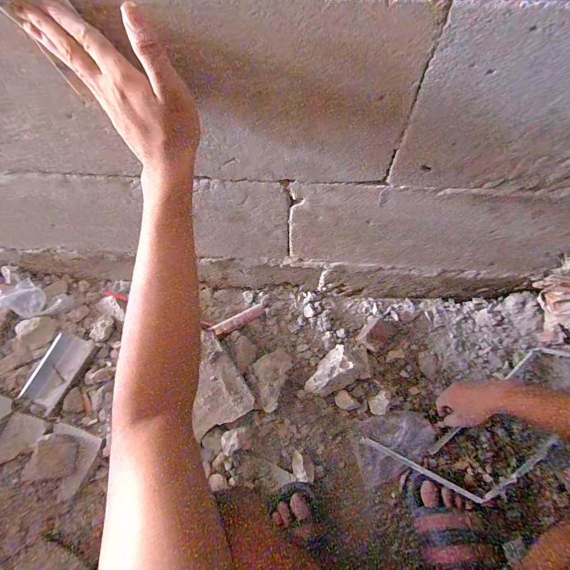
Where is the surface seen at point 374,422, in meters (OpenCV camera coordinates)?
(0.176, 0.270, 0.646)

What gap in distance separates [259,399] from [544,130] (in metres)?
0.579

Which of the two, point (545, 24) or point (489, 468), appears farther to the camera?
point (489, 468)

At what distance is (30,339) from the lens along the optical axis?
27.04 inches

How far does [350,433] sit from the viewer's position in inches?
25.36

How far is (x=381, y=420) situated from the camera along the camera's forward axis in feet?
2.115

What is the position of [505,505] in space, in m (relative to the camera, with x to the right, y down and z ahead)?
(0.381, 0.381, 0.567)

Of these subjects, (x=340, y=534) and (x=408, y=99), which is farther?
(x=340, y=534)

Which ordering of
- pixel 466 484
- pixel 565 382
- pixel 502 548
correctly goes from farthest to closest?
pixel 565 382, pixel 466 484, pixel 502 548

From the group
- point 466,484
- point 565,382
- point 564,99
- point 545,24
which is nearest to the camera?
point 545,24

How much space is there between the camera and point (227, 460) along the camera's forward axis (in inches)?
23.34

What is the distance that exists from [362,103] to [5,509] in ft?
2.845

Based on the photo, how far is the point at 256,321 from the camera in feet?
2.366

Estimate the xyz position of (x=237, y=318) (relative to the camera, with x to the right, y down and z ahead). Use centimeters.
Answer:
(-10.3, 7.3, 71.0)

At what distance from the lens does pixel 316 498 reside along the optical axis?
58.8 cm

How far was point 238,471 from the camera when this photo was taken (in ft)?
1.927

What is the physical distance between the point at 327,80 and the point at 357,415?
576mm

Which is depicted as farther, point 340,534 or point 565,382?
point 565,382

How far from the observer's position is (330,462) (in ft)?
2.036

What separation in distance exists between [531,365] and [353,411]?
37.2 cm

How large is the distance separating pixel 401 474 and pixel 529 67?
2.045 feet

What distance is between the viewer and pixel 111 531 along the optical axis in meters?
0.232

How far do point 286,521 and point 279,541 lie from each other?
0.030m
